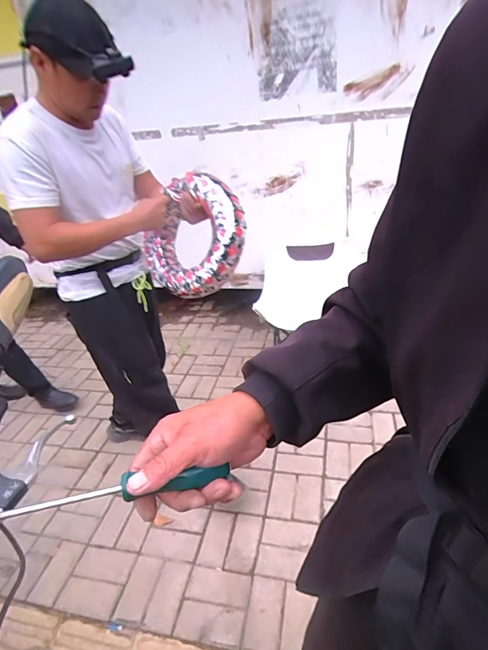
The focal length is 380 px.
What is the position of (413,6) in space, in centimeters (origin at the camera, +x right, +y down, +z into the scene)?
(85.8, -161.4, 190.6)

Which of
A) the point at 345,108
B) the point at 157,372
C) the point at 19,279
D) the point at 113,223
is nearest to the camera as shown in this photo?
the point at 19,279

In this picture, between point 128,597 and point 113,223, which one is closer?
point 113,223

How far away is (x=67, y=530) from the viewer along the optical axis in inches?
56.81

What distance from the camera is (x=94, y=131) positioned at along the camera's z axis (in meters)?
1.033

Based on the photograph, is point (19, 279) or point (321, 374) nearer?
point (321, 374)

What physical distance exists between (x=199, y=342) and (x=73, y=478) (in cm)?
120.2

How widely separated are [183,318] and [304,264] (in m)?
1.145

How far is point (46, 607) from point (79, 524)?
11.05 inches

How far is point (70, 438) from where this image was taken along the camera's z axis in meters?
1.886

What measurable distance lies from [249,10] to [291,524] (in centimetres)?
273.7

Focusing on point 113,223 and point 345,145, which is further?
point 345,145

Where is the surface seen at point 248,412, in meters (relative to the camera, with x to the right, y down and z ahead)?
(0.004, 0.081, 0.345)

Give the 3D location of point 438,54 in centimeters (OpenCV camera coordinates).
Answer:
(13.3, -18.5, 25.8)

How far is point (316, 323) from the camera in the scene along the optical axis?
0.411 m

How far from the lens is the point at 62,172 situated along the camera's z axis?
95.0 cm

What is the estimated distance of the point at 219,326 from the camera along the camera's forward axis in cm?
281.7

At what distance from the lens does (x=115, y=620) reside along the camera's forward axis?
3.799 feet

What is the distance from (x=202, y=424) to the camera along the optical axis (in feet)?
1.104

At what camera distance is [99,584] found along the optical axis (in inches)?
49.60

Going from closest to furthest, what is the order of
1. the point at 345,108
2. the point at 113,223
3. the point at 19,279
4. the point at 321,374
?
the point at 321,374 < the point at 19,279 < the point at 113,223 < the point at 345,108

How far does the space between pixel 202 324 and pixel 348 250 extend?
1200mm

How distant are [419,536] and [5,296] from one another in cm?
45.6
